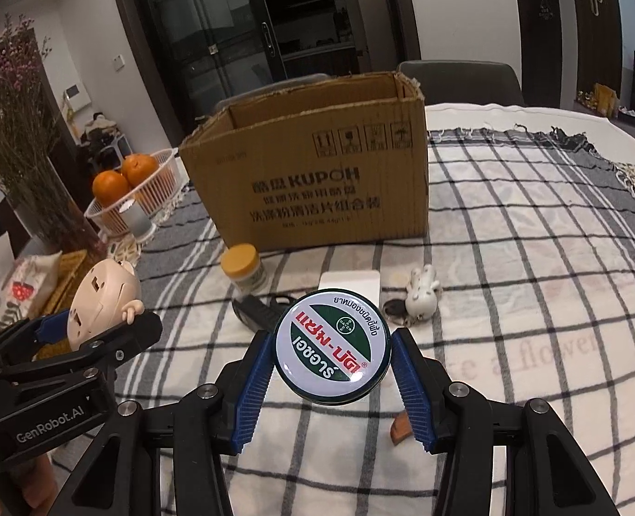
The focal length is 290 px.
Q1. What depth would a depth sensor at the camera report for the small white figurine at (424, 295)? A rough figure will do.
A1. 21 cm

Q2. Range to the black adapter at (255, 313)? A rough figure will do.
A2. 24 cm

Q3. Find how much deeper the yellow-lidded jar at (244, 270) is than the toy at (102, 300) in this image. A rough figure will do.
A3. 15 cm

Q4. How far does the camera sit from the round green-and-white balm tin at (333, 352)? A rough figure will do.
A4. 11 cm

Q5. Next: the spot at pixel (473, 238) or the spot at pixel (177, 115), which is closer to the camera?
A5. the spot at pixel (473, 238)

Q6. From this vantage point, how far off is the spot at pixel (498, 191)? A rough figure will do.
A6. 31 cm

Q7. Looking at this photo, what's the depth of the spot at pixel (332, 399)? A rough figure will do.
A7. 10 cm

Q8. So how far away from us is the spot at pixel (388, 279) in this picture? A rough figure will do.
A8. 26 cm

